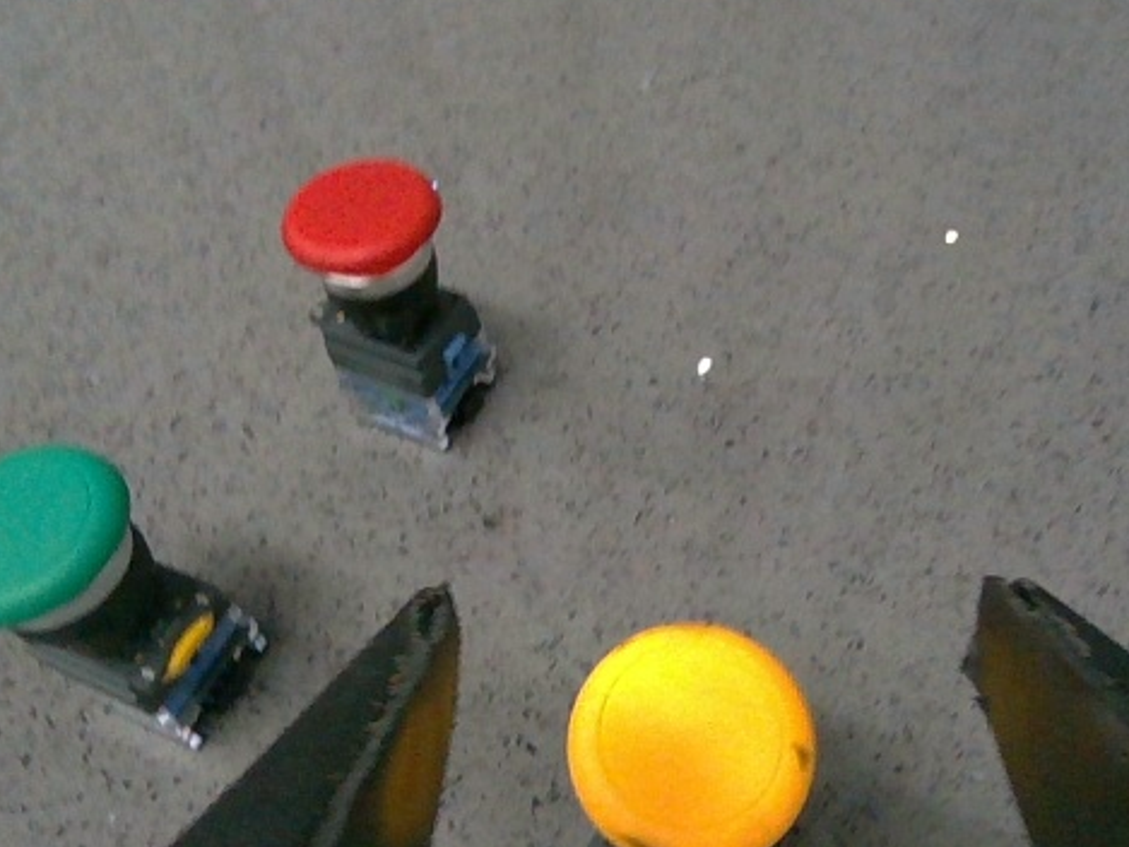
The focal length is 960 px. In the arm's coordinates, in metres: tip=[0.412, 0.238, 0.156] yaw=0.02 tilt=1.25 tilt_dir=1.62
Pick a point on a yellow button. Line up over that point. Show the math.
Yellow button: at (692, 749)
Spot straight below the gripper: (686, 798)
Error right in the image ≈ 0.001 m
Error up in the image ≈ 0.007 m
Image right, in the arm's axes = (cos(yaw), sin(yaw)) = (cos(0.02), sin(0.02)) = (1.000, 0.020)
Image up, in the arm's axes = (-sin(yaw), cos(yaw)) = (-0.020, 1.000)
Move = error right × image right + error up × image up = 0.001 × (1.000, 0.020) + 0.007 × (-0.020, 1.000) = (0.001, 0.007) m
Target = tip + move = (0.412, 0.238) + (0.001, 0.007) = (0.413, 0.245) m
Length of the move = √(0.001² + 0.007²) = 0.007 m
Lined up before the move (within 0.02 m)? 0.007 < 0.02, so yes
